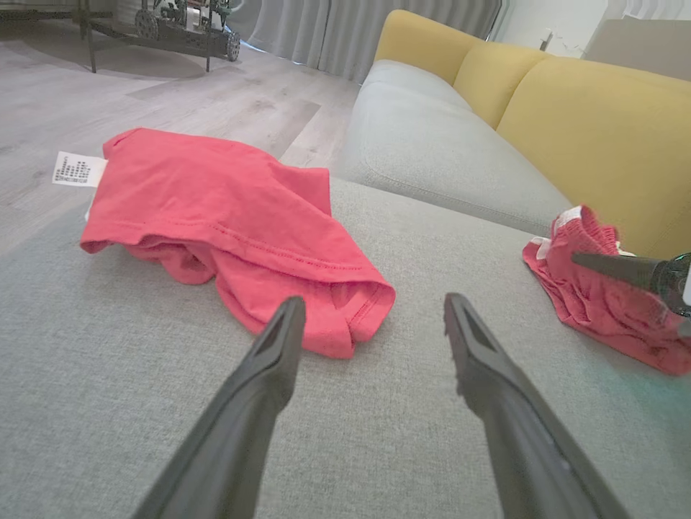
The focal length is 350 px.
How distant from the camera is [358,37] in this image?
2.820 metres

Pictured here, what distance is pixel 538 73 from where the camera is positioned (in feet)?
3.930

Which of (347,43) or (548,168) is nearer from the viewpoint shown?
(548,168)

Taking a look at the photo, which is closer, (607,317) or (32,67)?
(607,317)

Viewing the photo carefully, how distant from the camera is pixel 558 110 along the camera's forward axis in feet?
3.307

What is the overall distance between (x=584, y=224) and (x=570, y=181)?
659 millimetres

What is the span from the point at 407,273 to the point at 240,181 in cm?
16.2

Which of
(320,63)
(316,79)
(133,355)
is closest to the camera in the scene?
(133,355)

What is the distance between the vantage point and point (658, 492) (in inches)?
8.36

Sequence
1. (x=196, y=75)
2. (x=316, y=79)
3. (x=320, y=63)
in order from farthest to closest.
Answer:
(x=320, y=63) → (x=316, y=79) → (x=196, y=75)

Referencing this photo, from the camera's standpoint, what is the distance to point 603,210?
732 millimetres

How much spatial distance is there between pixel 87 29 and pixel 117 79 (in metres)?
0.392

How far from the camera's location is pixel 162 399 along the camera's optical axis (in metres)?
0.197

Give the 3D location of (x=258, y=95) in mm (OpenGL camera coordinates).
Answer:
(-469, 886, -1907)

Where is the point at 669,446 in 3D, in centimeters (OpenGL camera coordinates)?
(23.8, -13.9, -23.8)

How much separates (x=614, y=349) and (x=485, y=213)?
38.0 centimetres

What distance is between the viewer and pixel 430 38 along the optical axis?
2.133 meters

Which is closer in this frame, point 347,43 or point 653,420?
point 653,420

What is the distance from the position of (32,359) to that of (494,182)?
0.711 meters

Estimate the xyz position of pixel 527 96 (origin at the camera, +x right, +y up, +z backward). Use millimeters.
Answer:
(666, 598, -1221)

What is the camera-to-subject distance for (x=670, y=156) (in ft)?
1.998

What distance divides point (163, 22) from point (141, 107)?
3.631 ft

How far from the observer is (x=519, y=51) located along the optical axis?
1450mm
